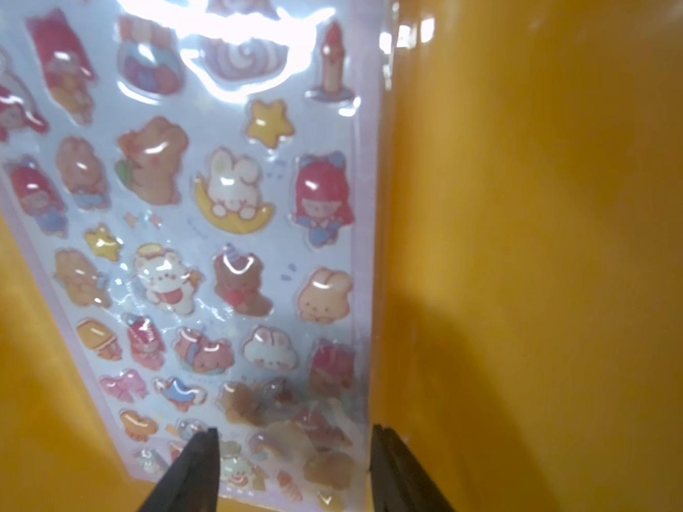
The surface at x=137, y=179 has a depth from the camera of 7.6 cm.
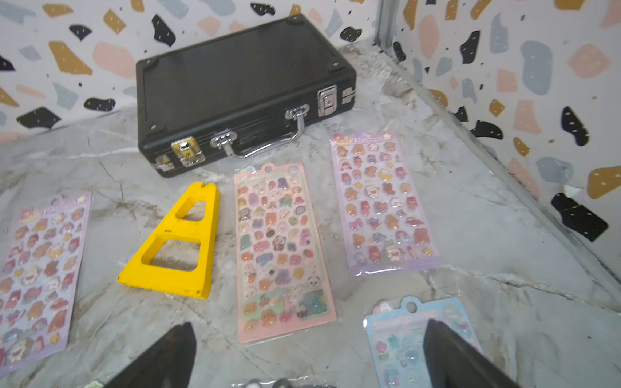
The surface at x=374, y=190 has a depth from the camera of 30.3 cm.
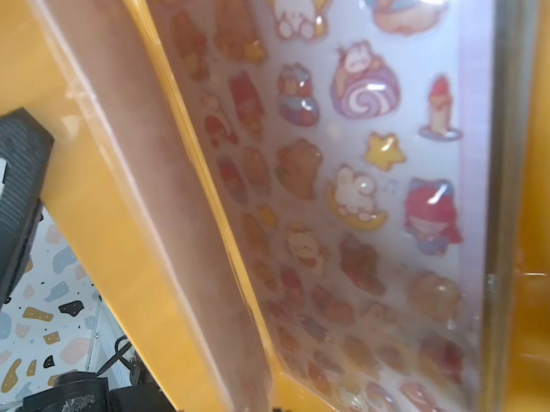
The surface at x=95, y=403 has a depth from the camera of 32.4 cm.
